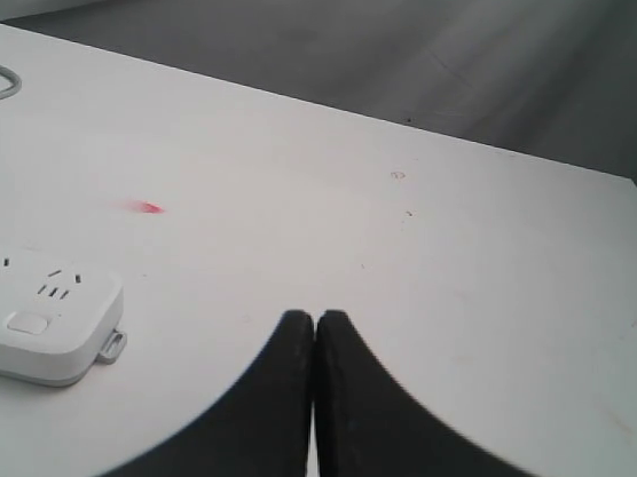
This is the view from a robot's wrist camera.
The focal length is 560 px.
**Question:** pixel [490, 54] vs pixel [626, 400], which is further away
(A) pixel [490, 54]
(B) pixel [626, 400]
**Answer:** (A) pixel [490, 54]

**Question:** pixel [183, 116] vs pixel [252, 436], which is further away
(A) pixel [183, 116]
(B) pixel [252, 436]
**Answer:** (A) pixel [183, 116]

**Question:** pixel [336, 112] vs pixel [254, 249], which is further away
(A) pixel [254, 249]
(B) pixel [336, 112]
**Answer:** (B) pixel [336, 112]

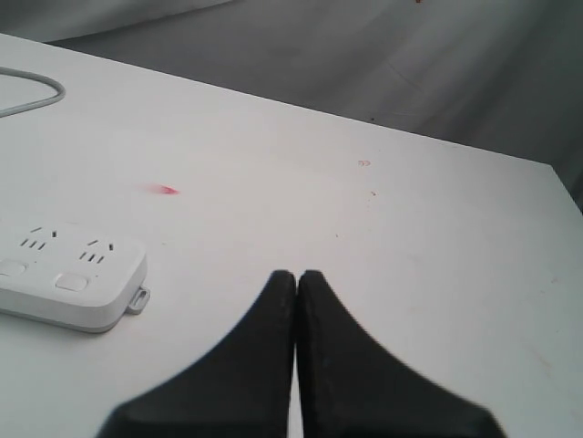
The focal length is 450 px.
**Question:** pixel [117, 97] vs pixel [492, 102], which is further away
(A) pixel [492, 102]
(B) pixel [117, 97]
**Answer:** (A) pixel [492, 102]

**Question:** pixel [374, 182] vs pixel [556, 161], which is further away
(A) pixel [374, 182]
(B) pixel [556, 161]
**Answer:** (B) pixel [556, 161]

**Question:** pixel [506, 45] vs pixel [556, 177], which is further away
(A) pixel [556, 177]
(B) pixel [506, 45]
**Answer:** (B) pixel [506, 45]

